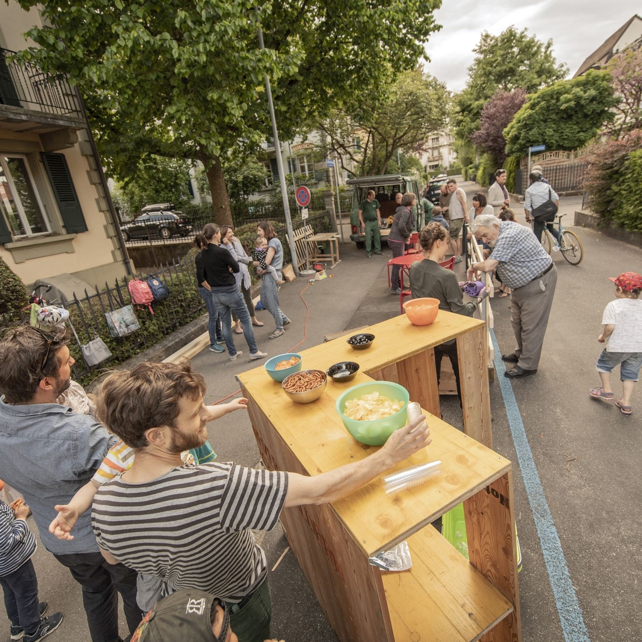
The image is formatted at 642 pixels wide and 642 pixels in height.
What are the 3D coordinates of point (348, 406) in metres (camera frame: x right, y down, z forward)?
(0.14, 0.44, 1.90)

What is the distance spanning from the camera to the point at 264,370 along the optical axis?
2.86m

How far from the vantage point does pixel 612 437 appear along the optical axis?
3.42 meters

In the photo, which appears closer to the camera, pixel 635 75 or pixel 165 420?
pixel 165 420

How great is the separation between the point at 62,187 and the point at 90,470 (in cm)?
1015

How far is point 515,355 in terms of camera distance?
4910mm

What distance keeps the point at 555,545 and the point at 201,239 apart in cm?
545

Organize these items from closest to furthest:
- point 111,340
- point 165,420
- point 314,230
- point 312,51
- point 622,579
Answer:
1. point 165,420
2. point 622,579
3. point 111,340
4. point 312,51
5. point 314,230

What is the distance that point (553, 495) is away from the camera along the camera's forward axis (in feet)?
9.66

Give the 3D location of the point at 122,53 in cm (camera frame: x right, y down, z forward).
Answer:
(-376, -506, 704)

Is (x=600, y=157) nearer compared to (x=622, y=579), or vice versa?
(x=622, y=579)

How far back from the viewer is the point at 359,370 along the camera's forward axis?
2.48 m

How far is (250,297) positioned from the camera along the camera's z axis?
7.41m

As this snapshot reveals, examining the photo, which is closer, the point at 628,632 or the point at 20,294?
the point at 628,632

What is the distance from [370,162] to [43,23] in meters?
20.6

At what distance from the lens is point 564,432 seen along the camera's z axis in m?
3.59

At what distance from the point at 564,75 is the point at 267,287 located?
143 ft

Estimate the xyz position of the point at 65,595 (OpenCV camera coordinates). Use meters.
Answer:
(-1.88, 2.02, 2.74)

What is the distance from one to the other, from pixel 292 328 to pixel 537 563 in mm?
5479

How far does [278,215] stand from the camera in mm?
22766

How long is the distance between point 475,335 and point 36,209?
35.6 ft

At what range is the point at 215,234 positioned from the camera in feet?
18.1

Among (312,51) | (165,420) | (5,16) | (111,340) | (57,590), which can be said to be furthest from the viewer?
(312,51)
